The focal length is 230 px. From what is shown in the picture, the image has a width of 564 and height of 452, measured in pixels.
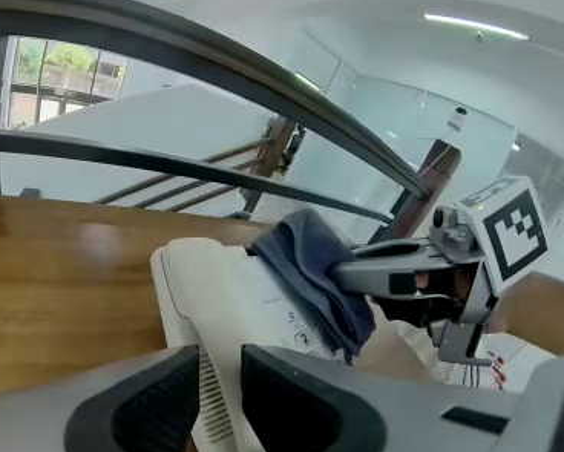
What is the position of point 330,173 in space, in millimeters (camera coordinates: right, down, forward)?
(899, -953, 4336)

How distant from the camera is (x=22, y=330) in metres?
0.102

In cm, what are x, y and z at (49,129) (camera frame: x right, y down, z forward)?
(-167.9, -78.3, 112.7)

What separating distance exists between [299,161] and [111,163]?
15.549 feet

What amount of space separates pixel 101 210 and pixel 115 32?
0.843 feet

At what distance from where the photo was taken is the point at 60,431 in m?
0.029

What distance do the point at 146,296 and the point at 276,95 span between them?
16.08 inches

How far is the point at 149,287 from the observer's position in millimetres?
214

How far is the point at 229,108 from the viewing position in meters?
1.906

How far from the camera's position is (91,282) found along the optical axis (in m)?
0.175

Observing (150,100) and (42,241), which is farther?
(150,100)

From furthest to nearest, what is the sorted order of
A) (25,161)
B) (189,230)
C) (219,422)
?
(25,161)
(189,230)
(219,422)

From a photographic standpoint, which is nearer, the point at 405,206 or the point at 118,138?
the point at 405,206

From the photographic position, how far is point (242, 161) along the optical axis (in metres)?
2.210

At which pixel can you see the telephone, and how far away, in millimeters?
[209,288], 134 millimeters

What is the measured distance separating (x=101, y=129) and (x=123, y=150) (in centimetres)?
160.2

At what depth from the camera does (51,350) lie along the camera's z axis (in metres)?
0.109

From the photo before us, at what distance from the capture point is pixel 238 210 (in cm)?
242.9
